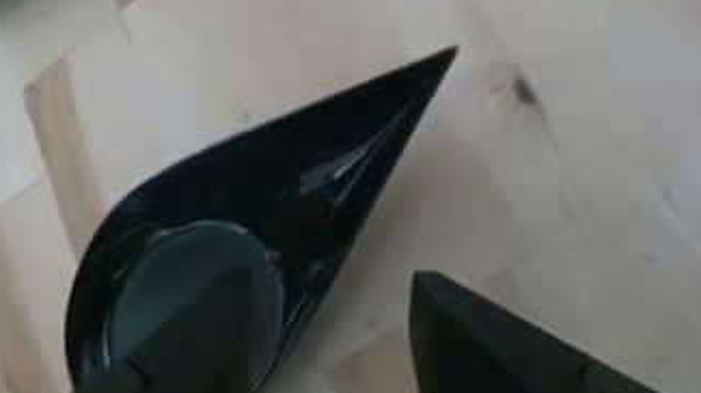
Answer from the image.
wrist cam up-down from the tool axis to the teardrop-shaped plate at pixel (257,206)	0.3 inches up
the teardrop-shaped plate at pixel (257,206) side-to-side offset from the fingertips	0.5 inches left
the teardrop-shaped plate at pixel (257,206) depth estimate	5.0 inches
